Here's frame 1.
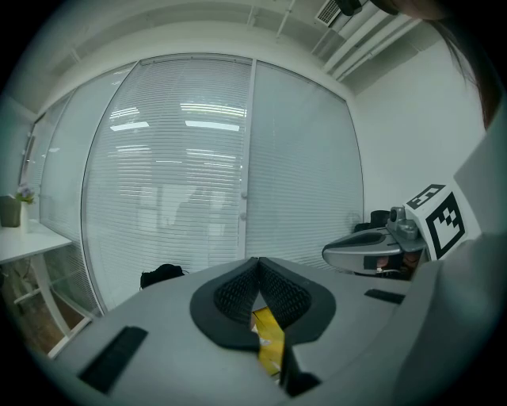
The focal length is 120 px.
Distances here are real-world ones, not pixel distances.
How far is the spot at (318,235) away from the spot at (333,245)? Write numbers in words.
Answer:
sixty-eight centimetres
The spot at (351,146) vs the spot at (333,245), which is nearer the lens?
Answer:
the spot at (333,245)
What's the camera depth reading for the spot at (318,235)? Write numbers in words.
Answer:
seventy-three centimetres
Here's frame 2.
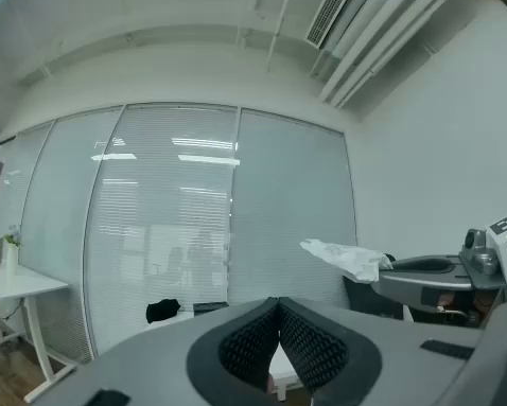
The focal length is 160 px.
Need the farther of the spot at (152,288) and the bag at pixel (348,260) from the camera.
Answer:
the spot at (152,288)
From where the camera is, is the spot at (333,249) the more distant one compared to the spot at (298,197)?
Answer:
no
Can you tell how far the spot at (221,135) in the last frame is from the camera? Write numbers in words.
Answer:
one hundred twenty-eight centimetres
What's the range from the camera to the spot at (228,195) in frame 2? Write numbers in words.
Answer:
one hundred fourteen centimetres
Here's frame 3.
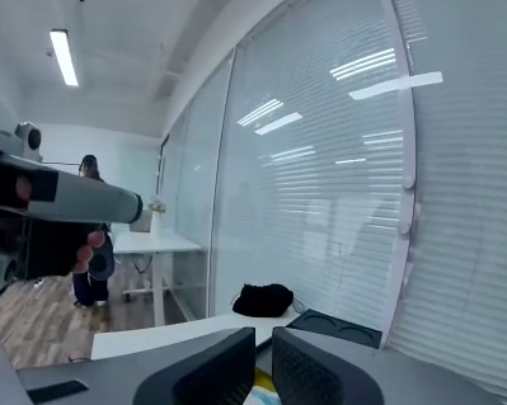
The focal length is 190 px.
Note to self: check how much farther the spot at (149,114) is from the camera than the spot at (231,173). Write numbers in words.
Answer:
two hundred twenty-nine centimetres
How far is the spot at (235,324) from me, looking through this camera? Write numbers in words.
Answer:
forty-seven centimetres
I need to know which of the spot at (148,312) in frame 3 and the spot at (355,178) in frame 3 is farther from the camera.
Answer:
the spot at (148,312) in frame 3
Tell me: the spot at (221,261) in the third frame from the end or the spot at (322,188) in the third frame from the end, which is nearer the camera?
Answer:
the spot at (221,261) in the third frame from the end
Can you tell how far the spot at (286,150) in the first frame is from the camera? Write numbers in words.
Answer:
sixty-nine centimetres
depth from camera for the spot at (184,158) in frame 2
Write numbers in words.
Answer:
one hundred seventeen centimetres
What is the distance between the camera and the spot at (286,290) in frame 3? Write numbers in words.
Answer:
fifty-seven centimetres
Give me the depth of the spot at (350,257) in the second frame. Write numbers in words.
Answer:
twelve centimetres
